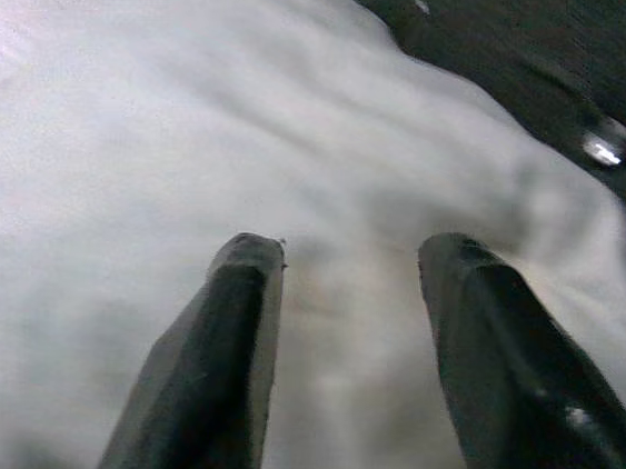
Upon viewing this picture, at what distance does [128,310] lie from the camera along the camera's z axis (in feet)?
0.405

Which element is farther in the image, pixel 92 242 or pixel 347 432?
pixel 92 242

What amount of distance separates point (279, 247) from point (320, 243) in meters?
0.026

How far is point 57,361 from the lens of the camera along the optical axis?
12.0 centimetres

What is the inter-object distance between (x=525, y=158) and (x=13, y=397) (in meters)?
0.167

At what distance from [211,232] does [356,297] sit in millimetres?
46

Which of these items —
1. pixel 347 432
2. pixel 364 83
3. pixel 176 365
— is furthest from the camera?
pixel 364 83

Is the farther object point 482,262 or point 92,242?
point 92,242

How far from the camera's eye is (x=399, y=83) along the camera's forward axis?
0.604 feet

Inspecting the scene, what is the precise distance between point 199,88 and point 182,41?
4.8cm

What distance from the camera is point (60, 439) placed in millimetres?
117

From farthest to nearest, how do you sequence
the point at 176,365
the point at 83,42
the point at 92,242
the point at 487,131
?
the point at 83,42 → the point at 487,131 → the point at 92,242 → the point at 176,365

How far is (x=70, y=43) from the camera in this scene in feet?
0.721

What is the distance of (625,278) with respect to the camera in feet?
0.460

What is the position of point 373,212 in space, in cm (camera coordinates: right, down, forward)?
(1.8, -0.7, 13.7)

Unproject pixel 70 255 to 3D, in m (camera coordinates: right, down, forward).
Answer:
(-0.070, 0.006, 0.132)

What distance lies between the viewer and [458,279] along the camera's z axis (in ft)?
0.262

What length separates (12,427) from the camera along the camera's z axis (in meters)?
0.119

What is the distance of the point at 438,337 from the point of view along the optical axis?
0.300 feet

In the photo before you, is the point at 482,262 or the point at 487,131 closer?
the point at 482,262

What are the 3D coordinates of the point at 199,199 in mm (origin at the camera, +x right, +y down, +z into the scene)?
(-35, -11, 140)

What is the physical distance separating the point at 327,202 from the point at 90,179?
7.8cm

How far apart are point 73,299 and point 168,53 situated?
11.9 centimetres
